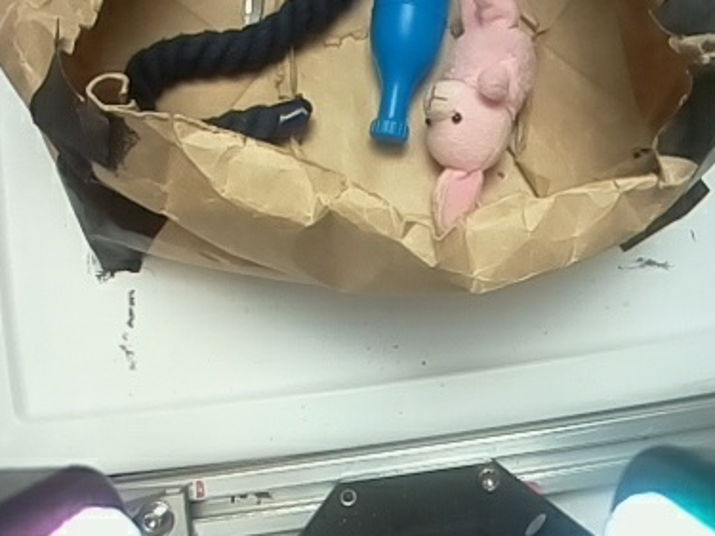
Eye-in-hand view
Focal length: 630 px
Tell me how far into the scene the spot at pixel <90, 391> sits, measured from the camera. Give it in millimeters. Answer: 286
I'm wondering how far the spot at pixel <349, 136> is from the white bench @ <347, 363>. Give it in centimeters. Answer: 10.5
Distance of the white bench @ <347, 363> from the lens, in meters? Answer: 0.284
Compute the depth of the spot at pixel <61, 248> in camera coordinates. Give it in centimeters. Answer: 29.2
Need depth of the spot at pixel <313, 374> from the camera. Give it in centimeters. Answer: 28.3
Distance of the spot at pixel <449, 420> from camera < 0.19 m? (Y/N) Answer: N
